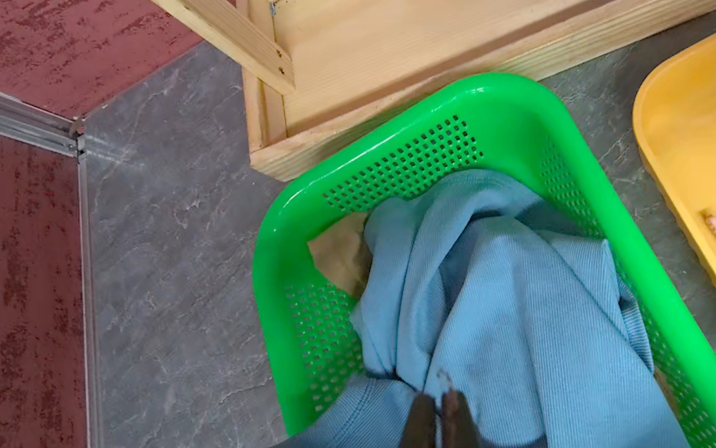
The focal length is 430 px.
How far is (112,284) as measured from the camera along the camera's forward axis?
585 millimetres

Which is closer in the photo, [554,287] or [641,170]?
[554,287]

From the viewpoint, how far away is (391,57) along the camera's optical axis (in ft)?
1.494

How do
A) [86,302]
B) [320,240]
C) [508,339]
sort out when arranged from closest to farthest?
1. [508,339]
2. [320,240]
3. [86,302]

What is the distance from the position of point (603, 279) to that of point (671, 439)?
88mm

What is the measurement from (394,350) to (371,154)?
141 mm

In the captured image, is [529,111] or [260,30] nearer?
[529,111]

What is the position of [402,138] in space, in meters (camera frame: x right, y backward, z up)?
(0.036, -0.338, 0.063)

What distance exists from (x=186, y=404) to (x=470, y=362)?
0.332 meters

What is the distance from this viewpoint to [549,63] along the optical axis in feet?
1.178

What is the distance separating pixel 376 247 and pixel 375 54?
222 millimetres

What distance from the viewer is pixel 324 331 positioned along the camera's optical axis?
37.9cm

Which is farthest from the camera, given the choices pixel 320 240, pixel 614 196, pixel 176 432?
pixel 176 432

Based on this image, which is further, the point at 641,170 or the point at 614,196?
the point at 641,170

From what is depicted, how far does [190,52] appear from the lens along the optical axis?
23.82 inches

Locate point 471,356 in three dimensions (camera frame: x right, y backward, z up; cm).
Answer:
(7.7, -29.1, -8.1)

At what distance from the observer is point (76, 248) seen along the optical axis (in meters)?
0.695

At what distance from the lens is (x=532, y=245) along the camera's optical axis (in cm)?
28.3

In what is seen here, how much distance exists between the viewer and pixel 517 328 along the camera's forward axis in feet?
0.905

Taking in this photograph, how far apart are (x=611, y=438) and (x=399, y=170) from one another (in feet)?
0.757

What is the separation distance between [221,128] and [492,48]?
0.334 m

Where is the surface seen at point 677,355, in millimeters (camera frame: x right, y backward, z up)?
(182, -228, -71)

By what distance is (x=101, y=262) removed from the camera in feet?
1.977
